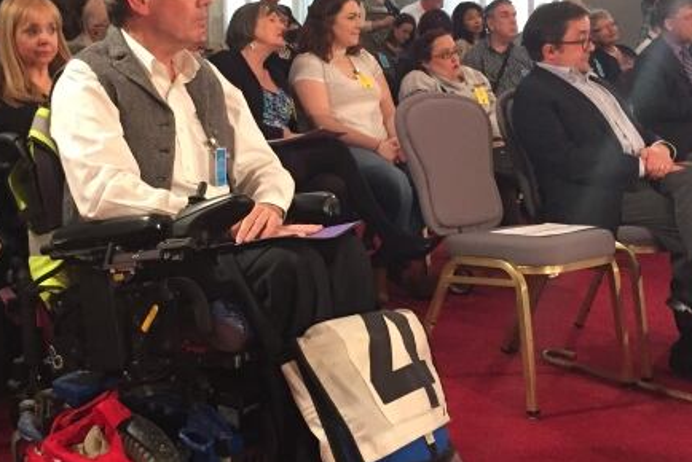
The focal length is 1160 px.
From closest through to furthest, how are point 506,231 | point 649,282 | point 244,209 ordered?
point 244,209 → point 506,231 → point 649,282

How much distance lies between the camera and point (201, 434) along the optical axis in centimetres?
215

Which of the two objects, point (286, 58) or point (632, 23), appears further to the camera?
point (632, 23)

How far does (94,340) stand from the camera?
216 centimetres

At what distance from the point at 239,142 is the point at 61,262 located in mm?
496

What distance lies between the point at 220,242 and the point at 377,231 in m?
2.46

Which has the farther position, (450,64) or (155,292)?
(450,64)

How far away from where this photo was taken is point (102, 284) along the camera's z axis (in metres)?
2.13

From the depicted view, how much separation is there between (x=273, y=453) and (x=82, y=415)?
0.40 m

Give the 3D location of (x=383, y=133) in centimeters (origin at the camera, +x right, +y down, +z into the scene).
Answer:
(16, -43, 507)

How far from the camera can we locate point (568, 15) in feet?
12.7

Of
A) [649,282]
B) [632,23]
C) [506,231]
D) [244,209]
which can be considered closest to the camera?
[244,209]

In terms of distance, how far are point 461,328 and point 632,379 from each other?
0.86 m

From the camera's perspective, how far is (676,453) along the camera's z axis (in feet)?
10.1

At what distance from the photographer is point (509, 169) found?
5.41 metres

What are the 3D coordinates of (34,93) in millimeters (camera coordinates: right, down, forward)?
(-936, -415, 3419)

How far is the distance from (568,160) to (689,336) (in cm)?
68

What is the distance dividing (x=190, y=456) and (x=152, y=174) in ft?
1.90

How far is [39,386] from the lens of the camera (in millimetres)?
2782

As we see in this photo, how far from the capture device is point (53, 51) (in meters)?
3.49

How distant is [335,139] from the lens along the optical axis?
4.48m

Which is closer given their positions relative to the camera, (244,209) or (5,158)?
(244,209)

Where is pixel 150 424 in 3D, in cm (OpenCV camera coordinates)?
(-37, 37, 219)
